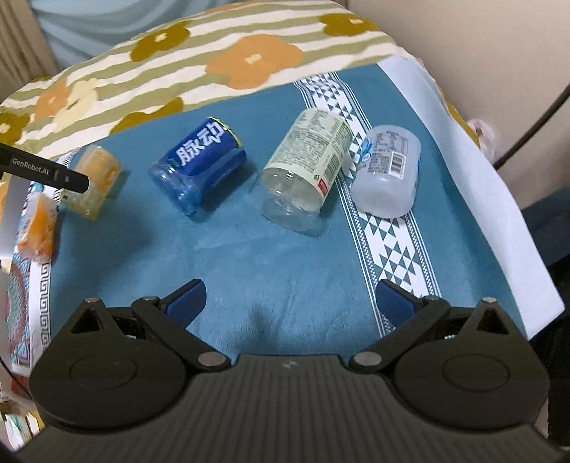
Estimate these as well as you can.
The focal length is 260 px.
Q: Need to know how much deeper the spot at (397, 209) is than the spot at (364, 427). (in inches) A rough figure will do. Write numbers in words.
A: eight inches
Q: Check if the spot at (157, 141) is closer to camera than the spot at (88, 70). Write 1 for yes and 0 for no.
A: 1
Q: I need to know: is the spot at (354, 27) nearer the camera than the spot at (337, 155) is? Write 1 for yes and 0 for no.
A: 0
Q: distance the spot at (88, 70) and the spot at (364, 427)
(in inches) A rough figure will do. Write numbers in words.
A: fifty inches
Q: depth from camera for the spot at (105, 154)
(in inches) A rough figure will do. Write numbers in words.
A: ten inches
